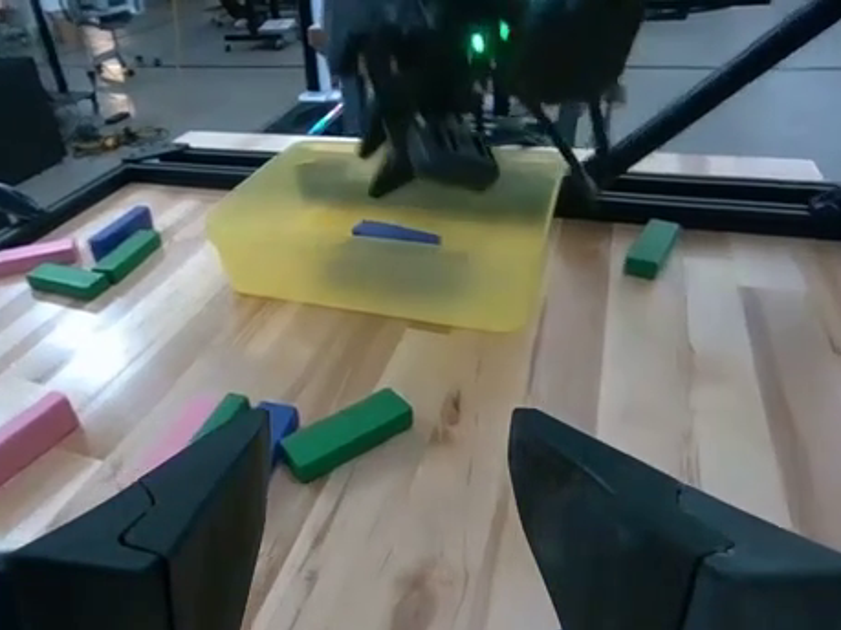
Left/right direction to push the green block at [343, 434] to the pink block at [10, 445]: left.
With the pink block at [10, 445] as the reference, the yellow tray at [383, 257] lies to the right in the picture.
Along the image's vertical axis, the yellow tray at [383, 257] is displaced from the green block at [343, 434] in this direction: up.
